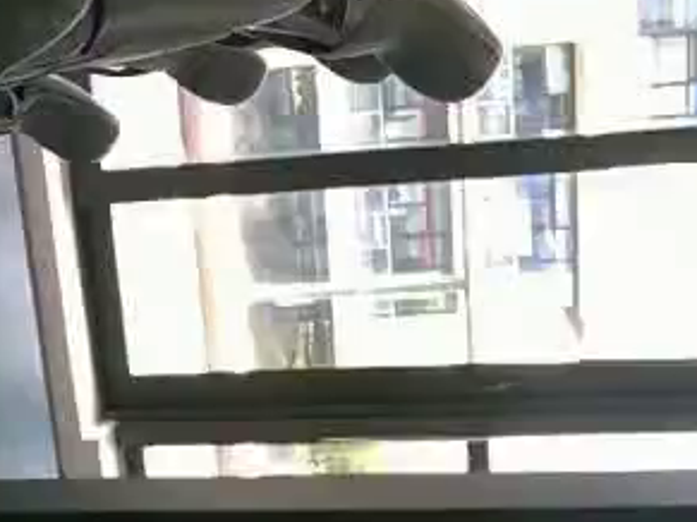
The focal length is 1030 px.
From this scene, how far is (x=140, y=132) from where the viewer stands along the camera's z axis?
2.46 metres

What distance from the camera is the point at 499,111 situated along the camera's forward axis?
2.40 meters

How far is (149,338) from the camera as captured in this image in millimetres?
2496

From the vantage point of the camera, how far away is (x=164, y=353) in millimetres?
2497

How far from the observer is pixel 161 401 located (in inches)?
95.62
